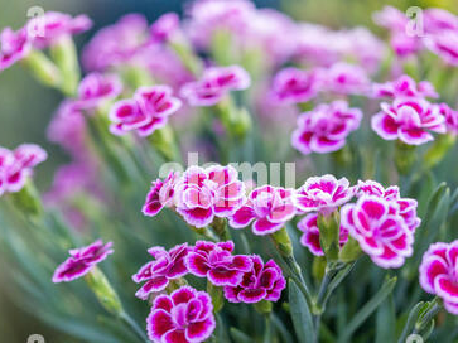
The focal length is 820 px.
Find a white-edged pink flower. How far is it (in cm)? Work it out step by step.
Position in the image: (409, 121)
Edge pixels: (371, 121), (444, 121)
Apparent size = 444 - 371 = 73 px
Actual size: about 3.3 cm
Distance = focal length * actual size / apparent size = 820 * 3.3 / 73 = 37.1 cm
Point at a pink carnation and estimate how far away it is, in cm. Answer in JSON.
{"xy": [457, 276], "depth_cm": 31.5}
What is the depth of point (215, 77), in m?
0.431
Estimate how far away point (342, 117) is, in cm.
40.0
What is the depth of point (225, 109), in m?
0.440
